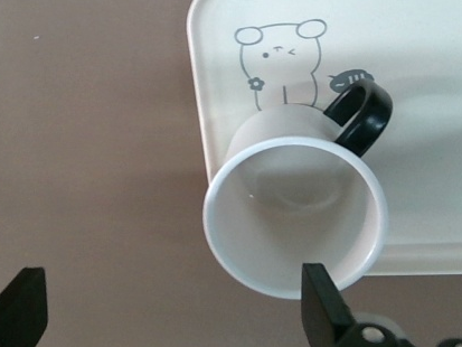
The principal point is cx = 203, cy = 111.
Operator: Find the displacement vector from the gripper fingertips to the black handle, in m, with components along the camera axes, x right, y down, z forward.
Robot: (0.096, -0.068, 0.064)
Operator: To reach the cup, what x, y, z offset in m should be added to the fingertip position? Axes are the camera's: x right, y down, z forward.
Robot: (0.075, -0.001, 0.150)
